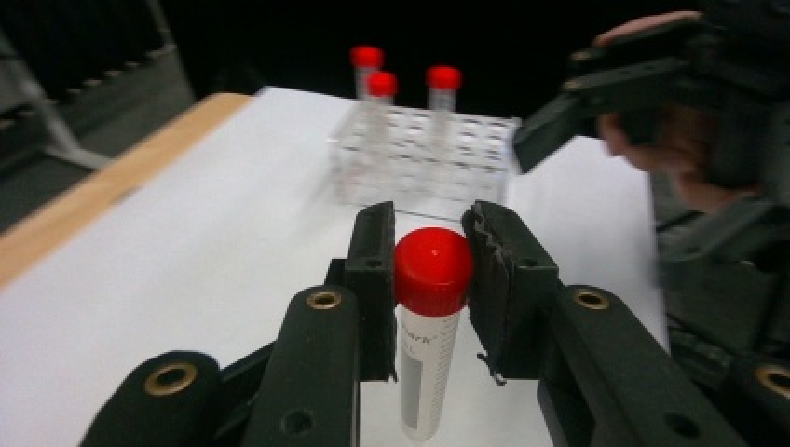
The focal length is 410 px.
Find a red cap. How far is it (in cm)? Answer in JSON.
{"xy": [435, 269], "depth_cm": 9.0}
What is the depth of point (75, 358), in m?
0.28
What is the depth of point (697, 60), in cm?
17.3
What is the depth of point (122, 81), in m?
2.04
